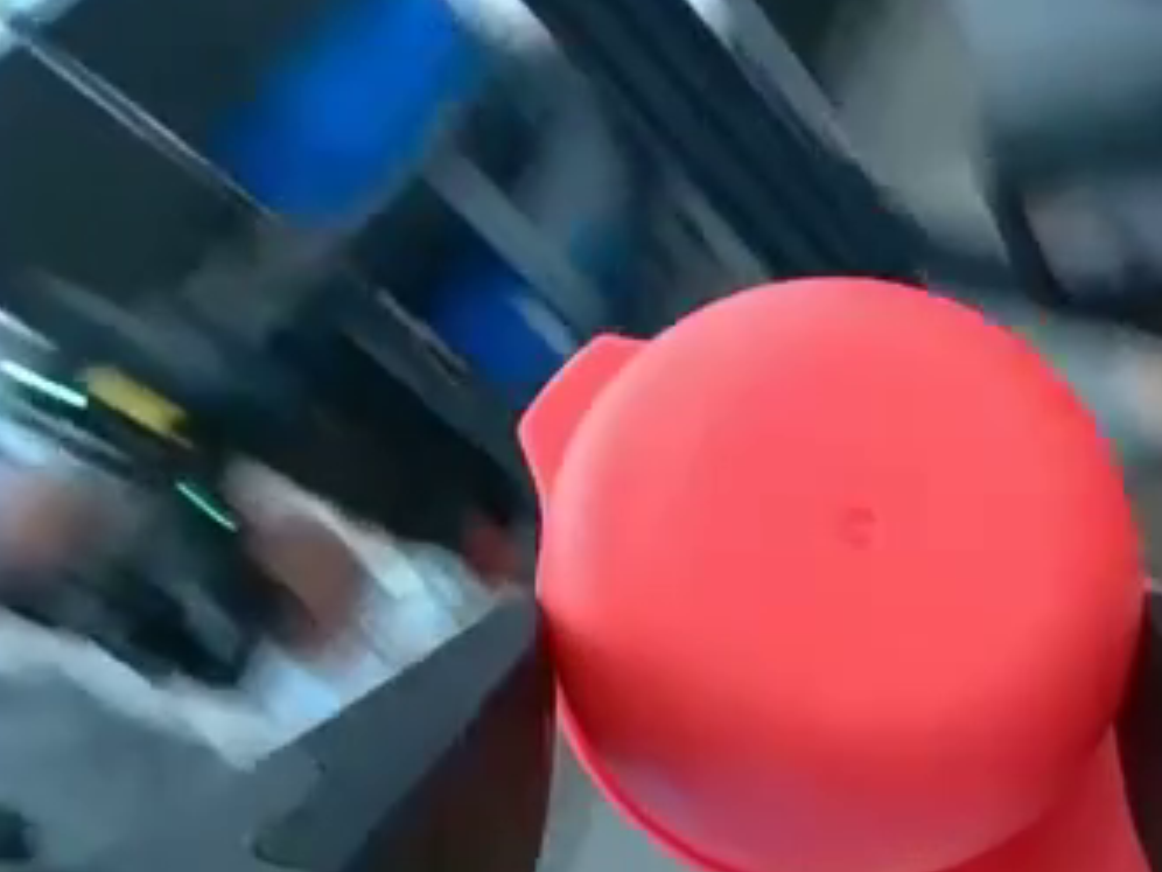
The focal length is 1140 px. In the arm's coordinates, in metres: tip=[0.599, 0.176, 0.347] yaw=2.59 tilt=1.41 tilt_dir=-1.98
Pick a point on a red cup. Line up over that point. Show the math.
Red cup: pixel (845, 572)
Spot straight below the gripper: (830, 654)
Error right in the image ≈ 0.010 m
Error up in the image ≈ -0.008 m (as if seen from straight overhead; perspective puts the point's pixel above the landing spot)
Image right, in the arm's axes = (cos(yaw), sin(yaw)) = (cos(2.59), sin(2.59)) = (-0.852, 0.524)
Image up, in the arm's axes = (-sin(yaw), cos(yaw)) = (-0.524, -0.852)
Move = error right × image right + error up × image up = 0.010 × (-0.852, 0.524) + (-0.008) × (-0.524, -0.852) = (-0.004, 0.012) m
New position = tip + move = (0.599, 0.176) + (-0.004, 0.012) = (0.595, 0.188) m
Length of the move = √((-0.004)² + 0.012²) = 0.013 m
Lined up to begin with (within 0.02 m)? 0.013 < 0.02, so yes
